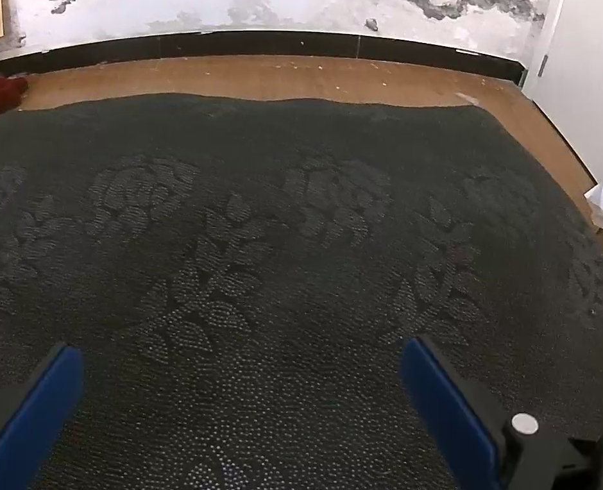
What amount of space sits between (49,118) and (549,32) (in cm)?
175.9

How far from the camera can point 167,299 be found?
238mm

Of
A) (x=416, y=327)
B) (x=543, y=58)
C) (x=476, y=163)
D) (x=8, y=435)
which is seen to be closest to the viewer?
(x=8, y=435)

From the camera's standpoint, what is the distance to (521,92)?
1.489m

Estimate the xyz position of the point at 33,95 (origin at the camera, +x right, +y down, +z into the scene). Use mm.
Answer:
(-1029, -592, 1195)

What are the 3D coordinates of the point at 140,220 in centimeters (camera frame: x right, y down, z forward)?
(-12.0, -1.8, 27.7)

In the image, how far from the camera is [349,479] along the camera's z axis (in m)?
0.181

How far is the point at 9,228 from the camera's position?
0.258 metres

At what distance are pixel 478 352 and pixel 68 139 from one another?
0.402 m

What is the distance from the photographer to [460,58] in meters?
1.452

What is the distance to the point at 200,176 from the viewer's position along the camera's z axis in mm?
311

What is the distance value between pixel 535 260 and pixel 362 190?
161 mm

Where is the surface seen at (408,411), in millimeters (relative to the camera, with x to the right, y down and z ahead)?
(64, 95, 207)

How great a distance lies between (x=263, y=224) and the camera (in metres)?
0.285

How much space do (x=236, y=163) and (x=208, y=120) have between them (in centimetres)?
7.3

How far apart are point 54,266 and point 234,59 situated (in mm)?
1353

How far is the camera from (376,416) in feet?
0.670

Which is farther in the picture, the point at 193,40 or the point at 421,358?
the point at 193,40

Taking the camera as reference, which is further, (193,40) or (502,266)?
(193,40)

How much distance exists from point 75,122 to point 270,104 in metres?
0.210

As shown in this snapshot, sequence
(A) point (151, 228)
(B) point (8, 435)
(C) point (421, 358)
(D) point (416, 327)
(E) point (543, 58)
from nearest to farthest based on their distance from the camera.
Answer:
(B) point (8, 435)
(C) point (421, 358)
(D) point (416, 327)
(A) point (151, 228)
(E) point (543, 58)

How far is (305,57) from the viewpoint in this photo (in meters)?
1.428

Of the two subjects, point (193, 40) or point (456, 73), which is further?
point (456, 73)
